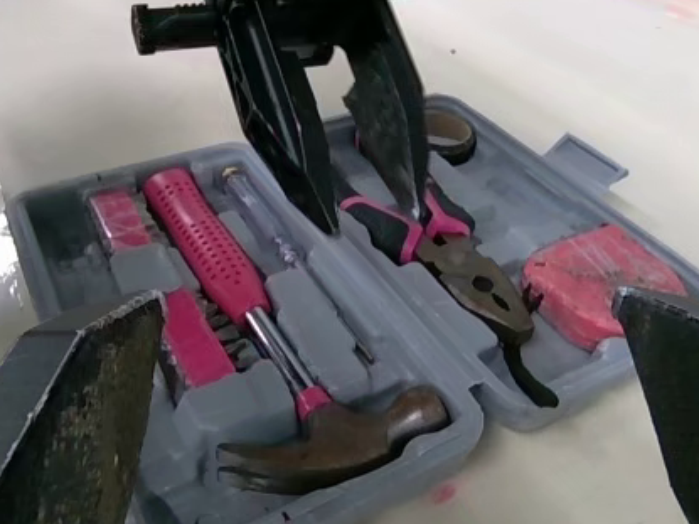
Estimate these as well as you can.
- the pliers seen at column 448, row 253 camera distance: 11 inches
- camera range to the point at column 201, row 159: 13 inches
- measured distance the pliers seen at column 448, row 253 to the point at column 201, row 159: 5 inches
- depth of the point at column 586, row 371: 9 inches
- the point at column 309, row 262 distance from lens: 11 inches
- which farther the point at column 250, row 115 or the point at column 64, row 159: the point at column 64, row 159
